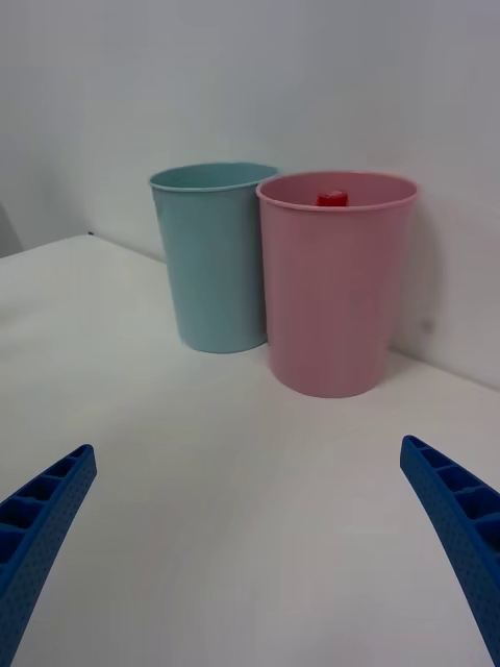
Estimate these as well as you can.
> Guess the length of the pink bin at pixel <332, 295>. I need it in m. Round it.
About 0.27 m
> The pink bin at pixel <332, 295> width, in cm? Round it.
About 14 cm
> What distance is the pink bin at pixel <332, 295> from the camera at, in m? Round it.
About 0.41 m
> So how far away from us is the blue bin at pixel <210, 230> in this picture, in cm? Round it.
About 47 cm
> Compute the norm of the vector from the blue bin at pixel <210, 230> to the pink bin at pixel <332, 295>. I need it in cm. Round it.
About 16 cm
